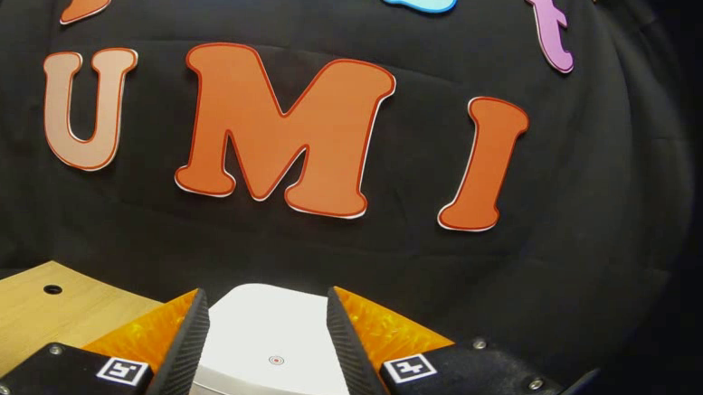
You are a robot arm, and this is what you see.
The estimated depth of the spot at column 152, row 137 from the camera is 43 cm.
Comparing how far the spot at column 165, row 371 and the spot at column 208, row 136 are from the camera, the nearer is the spot at column 165, row 371.
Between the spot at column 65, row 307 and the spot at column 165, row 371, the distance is 70 cm.
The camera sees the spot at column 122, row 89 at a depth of 39 cm.
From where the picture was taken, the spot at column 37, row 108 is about 35 cm away.
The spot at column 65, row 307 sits 38 cm from the camera.
